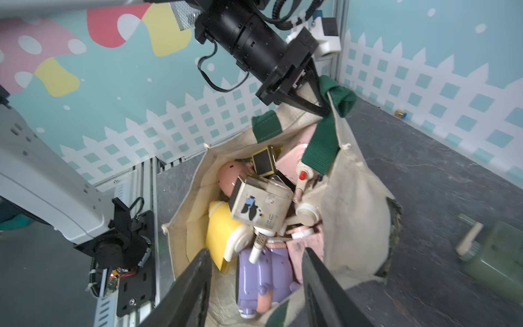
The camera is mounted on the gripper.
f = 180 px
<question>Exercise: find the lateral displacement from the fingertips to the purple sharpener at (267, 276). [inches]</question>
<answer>right by 0.5</answer>
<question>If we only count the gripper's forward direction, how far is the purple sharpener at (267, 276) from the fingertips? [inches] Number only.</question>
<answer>3.5</answer>
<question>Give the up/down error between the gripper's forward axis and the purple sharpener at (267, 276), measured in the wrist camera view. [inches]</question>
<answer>down by 5.9</answer>
